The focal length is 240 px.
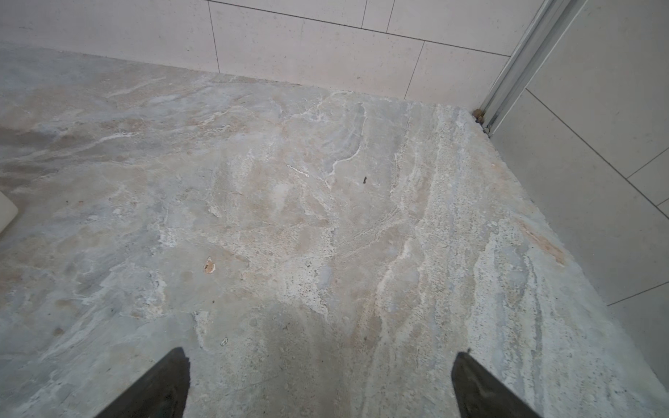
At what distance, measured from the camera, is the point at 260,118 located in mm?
311

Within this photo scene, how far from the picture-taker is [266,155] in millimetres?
266

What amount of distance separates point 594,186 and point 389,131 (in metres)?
0.241

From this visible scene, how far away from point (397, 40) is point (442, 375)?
15.77 inches

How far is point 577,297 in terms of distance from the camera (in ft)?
0.686

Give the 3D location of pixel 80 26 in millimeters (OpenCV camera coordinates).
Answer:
(-351, -234, 340)

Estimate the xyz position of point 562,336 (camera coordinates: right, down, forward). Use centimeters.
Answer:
(17.4, 9.1, 18.4)

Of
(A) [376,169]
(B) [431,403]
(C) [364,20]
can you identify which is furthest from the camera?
(C) [364,20]

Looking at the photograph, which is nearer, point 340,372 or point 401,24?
point 340,372

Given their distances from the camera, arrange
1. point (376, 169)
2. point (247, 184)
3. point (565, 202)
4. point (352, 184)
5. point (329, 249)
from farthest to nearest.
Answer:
1. point (565, 202)
2. point (376, 169)
3. point (352, 184)
4. point (247, 184)
5. point (329, 249)

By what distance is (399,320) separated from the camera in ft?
0.572

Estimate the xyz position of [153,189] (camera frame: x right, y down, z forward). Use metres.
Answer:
(-0.163, -0.016, 0.218)

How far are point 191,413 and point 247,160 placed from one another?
0.653ft

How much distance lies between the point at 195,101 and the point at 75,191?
0.540 ft

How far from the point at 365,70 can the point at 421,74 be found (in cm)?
9.2

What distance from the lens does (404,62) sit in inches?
15.44

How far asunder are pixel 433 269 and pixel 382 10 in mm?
339

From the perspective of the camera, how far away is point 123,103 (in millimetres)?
291

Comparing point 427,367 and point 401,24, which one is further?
point 401,24

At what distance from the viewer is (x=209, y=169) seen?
0.796ft

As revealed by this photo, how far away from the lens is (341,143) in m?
0.300

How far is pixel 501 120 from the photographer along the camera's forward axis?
0.413m
